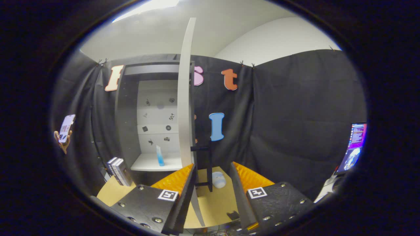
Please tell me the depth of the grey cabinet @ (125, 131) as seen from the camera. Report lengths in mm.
Approximately 437 mm.
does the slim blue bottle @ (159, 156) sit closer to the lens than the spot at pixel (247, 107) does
yes
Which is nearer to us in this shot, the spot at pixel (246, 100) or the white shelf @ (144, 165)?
Looks like the white shelf @ (144, 165).
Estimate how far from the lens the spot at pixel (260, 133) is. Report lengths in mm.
Depth: 1090 mm.
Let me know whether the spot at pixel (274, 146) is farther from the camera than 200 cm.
no
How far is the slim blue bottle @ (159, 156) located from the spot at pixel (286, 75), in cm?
I get 127.1 cm.
